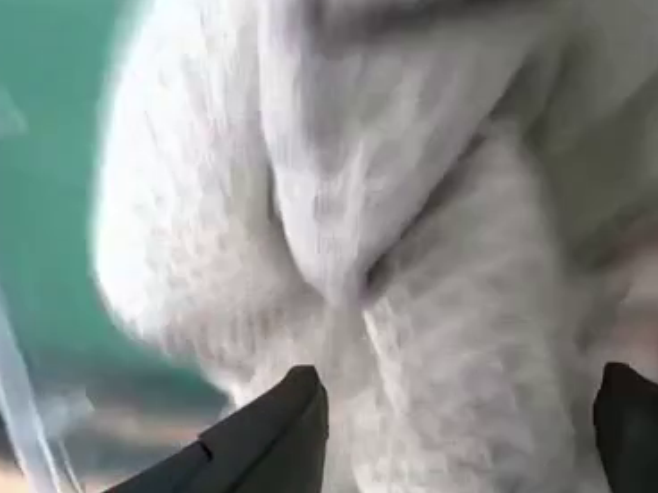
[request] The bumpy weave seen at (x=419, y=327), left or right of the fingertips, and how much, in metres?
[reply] left by 0.008 m
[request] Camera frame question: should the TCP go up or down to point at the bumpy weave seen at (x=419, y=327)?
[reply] up
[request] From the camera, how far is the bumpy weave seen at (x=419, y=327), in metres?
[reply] 0.109 m
